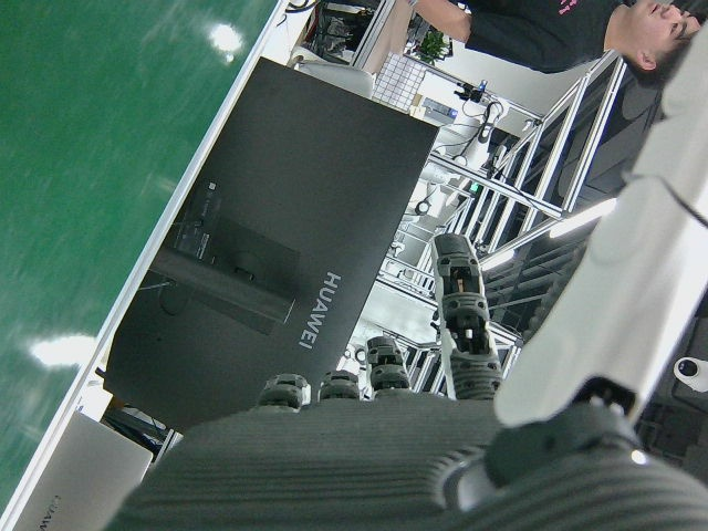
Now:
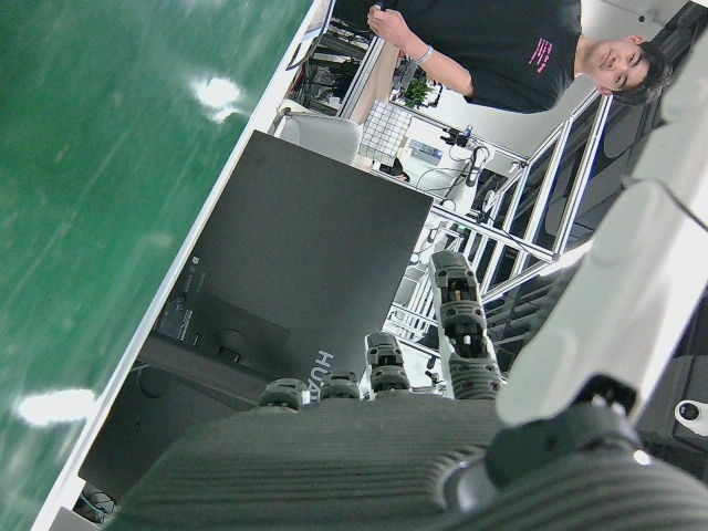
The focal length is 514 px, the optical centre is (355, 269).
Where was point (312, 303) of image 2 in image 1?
[321, 227]
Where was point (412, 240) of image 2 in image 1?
[416, 168]
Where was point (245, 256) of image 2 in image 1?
[258, 181]
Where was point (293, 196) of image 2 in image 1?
[305, 124]
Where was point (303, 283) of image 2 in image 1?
[313, 208]
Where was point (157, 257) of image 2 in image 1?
[187, 133]
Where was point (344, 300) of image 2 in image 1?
[351, 224]
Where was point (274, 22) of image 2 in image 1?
out of view
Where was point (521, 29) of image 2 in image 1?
out of view
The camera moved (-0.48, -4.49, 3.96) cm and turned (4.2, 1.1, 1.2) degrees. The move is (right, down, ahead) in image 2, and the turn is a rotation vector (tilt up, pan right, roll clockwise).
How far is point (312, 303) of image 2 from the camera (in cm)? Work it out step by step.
Match in image 1: (321, 227)
Lens distortion: small
Corrected for the turn = (321, 227) rotated by (-4.2, -1.1, -1.2) degrees = (311, 266)
Shift in y = 266 - 303 = -37 px
Pixels from centre = 266 - 269 = -3 px
Depth = (focal length × move down - pixels from centre × move ahead) / shift = (514 × (-4.49) - (-3) × 3.96) / (-37) = (-2307.86 - (-11.88)) / (-37) = -2295.98 / (-37) = 62.1 cm
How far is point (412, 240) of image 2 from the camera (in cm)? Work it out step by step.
Match in image 1: (416, 168)
Lens distortion: small
Corrected for the turn = (416, 168) rotated by (-4.2, -1.1, -1.2) degrees = (404, 206)
Shift in y = 206 - 240 = -34 px
Pixels from centre = 206 - 269 = -63 px
Depth = (focal length × move down - pixels from centre × move ahead) / shift = (514 × (-4.49) - (-63) × 3.96) / (-34) = (-2307.86 - (-249.48)) / (-34) = -2058.38 / (-34) = 60.5 cm
